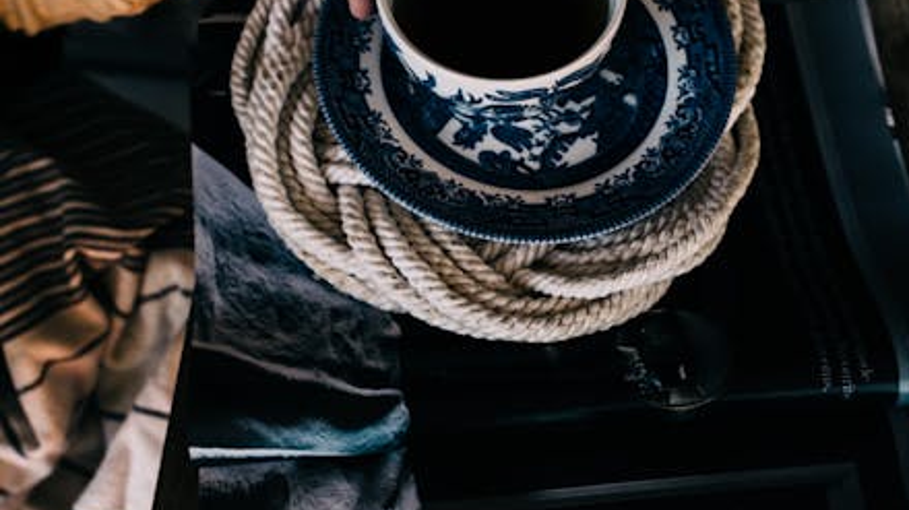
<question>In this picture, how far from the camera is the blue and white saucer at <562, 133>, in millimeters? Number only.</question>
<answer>553</answer>
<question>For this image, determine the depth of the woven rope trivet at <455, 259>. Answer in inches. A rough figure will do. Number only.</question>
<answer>22</answer>
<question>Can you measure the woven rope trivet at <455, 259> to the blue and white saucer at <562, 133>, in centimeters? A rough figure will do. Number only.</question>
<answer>6</answer>
